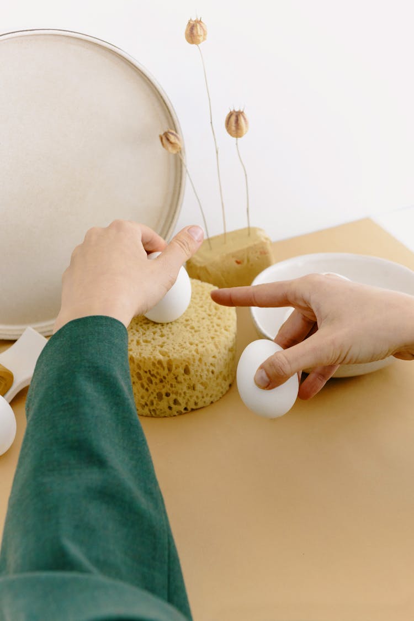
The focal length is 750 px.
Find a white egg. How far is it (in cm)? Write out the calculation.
Position in the image: (260, 395)
Endpoints: (248, 345), (278, 416)
Apparent span = sqrt((278 - 248)^2 + (416 - 345)^2) = 77 px
True span: about 6.0 cm
Distance from the camera = focal length * true span / apparent span = 750 * 6.0 / 77 = 58.4 cm
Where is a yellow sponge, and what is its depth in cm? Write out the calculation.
Position in the image: (184, 357)
Endpoints: (140, 414), (222, 306)
Apparent span = sqrt((222 - 140)^2 + (414 - 306)^2) = 136 px
True span: about 12.1 cm
Distance from the camera = focal length * true span / apparent span = 750 * 12.1 / 136 = 66.7 cm
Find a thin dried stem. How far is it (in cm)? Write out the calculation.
Position in the image: (215, 144)
Endpoints: (198, 45), (224, 243)
Apparent span = sqrt((224 - 198)^2 + (243 - 45)^2) = 200 px
True span: about 21.0 cm
Distance from the camera = focal length * true span / apparent span = 750 * 21.0 / 200 = 78.8 cm
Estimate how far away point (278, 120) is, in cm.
84.2
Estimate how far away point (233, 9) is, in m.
0.76
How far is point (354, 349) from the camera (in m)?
0.56
